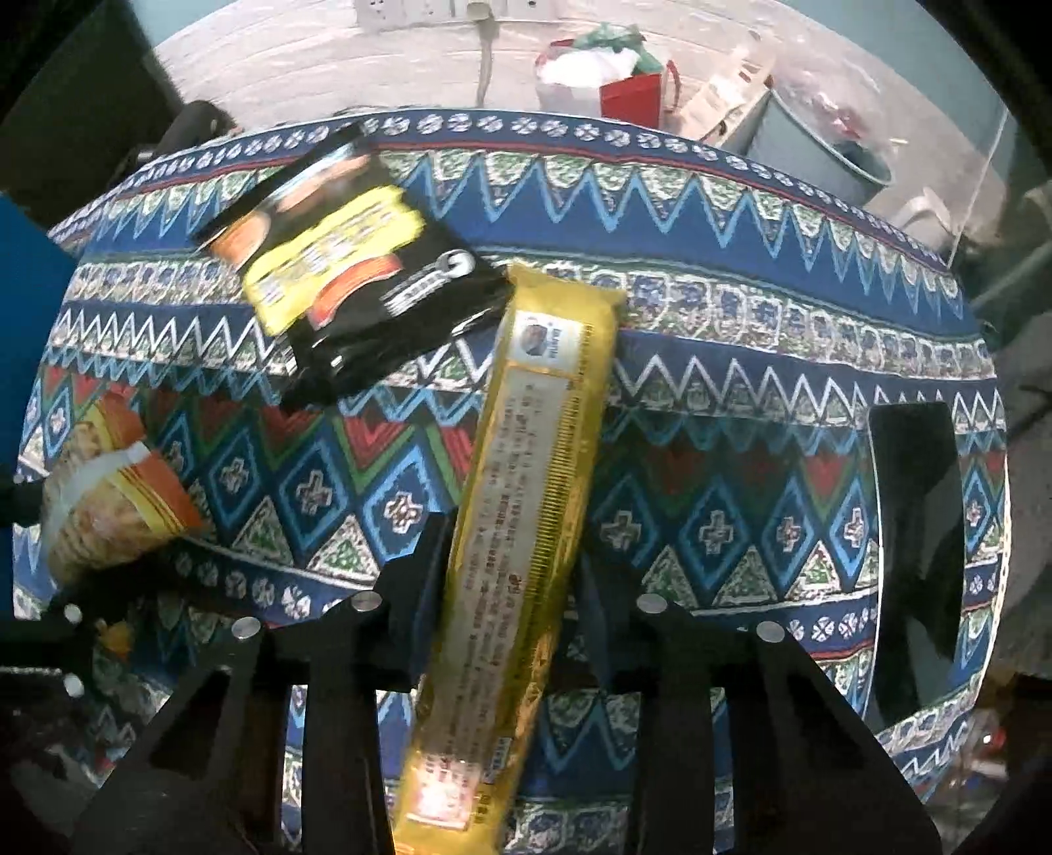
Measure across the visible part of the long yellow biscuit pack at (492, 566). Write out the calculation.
Real span: about 3.1 cm
Opposite edges: (449, 558), (569, 583)
Span in the image = sqrt((569 - 449)^2 + (583 - 558)^2) = 123 px
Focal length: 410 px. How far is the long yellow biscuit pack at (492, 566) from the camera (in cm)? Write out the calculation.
Depth = focal length * real span / span in the image = 410 * 3.1 / 123 = 10.3 cm
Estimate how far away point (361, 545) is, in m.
0.128
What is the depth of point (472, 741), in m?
0.081
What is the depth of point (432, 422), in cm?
13.8
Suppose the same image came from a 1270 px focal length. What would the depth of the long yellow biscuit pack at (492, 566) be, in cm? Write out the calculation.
Depth = focal length * real span / span in the image = 1270 * 3.1 / 123 = 32.0 cm
